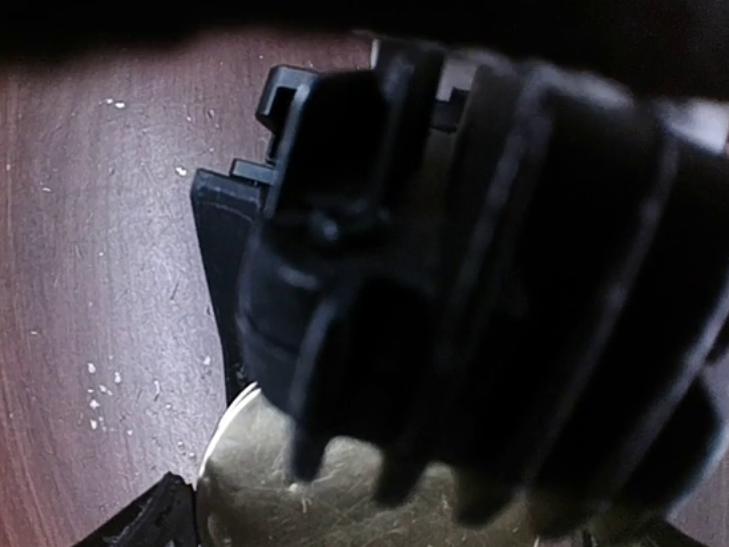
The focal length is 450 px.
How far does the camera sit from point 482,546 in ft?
0.291

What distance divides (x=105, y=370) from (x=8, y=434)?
7.0cm

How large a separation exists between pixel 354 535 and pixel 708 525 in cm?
18.3

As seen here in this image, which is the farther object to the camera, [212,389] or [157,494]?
[212,389]

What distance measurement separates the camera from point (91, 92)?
0.581 ft

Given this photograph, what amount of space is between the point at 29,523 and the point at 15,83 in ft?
0.736

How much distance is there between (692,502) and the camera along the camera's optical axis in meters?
0.148

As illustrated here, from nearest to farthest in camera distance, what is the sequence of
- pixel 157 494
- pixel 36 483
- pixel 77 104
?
1. pixel 157 494
2. pixel 36 483
3. pixel 77 104

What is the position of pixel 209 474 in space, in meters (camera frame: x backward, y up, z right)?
(-0.092, -0.046, -0.035)

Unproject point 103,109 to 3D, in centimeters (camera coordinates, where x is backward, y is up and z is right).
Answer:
(-17.5, 7.5, -12.1)

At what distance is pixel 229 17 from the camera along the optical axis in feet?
0.597

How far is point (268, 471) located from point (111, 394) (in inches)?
4.09

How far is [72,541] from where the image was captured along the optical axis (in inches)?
5.83

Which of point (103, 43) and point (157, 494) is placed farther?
point (103, 43)

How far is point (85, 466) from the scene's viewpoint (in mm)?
153

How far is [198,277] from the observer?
16.4 cm

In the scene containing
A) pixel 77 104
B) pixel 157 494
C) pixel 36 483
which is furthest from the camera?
pixel 77 104

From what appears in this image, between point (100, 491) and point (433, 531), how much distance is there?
5.67 inches

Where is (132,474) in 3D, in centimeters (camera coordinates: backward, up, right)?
(-15.3, -8.1, -9.3)

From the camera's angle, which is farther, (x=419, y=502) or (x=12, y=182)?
(x=12, y=182)

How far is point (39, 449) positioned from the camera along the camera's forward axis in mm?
154

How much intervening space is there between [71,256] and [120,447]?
83mm

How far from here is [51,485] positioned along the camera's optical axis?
15.2 cm
